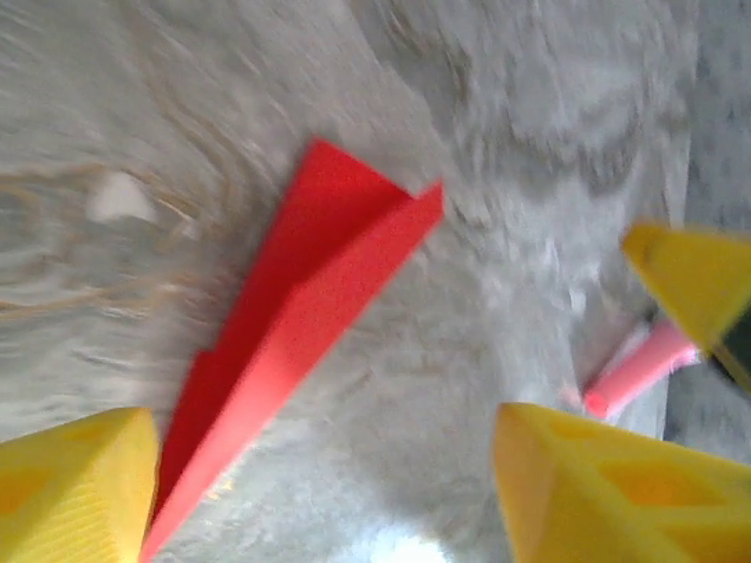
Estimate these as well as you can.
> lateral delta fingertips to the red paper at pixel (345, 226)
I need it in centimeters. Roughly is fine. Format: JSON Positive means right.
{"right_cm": 1}
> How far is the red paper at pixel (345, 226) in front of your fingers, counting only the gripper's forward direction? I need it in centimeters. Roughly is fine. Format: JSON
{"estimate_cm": 15}
